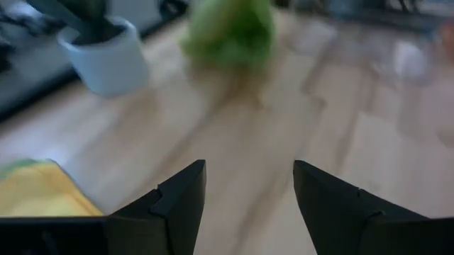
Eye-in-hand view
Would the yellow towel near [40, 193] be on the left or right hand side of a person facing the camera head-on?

Right.

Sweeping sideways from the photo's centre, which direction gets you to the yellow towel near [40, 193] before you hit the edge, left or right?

Left.

